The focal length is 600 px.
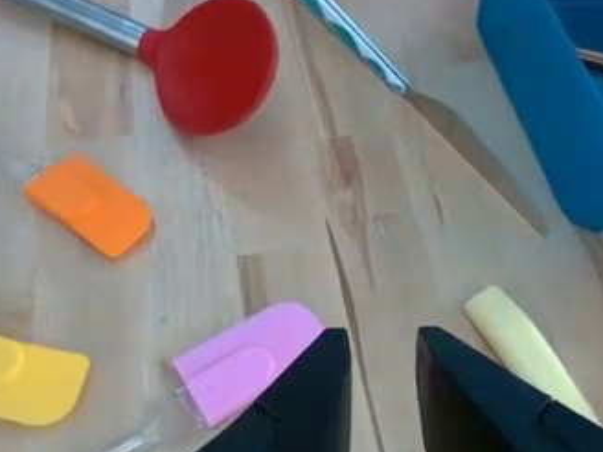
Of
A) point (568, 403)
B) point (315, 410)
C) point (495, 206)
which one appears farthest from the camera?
point (495, 206)

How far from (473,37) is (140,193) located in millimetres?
217

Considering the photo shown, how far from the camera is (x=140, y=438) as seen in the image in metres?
0.23

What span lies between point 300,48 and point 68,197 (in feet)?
0.51

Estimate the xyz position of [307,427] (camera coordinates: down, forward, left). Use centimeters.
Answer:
(2.3, 6.8, -0.1)

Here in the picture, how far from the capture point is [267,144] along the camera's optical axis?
0.31 m

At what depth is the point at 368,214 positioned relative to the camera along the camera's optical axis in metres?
0.29

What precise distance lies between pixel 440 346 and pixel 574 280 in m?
0.20

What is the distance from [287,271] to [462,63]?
17.2cm

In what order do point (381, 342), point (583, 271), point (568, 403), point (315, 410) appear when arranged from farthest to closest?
point (583, 271), point (381, 342), point (568, 403), point (315, 410)

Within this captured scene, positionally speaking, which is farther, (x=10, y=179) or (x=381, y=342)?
(x=10, y=179)

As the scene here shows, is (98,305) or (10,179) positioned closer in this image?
(98,305)

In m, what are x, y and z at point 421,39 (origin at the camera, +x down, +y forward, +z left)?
(-0.111, 0.360, -0.073)

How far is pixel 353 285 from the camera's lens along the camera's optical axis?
0.872 feet

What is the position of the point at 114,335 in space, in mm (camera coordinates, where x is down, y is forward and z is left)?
(46, 251, 77)

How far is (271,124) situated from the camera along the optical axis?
320mm

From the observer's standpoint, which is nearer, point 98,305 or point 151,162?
point 98,305

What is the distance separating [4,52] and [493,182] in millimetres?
276

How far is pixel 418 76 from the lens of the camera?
0.34m

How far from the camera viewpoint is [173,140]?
1.022 feet

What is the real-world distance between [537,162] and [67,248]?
0.23m

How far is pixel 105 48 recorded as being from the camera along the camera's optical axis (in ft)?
1.14

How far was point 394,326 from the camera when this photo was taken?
10.03 inches
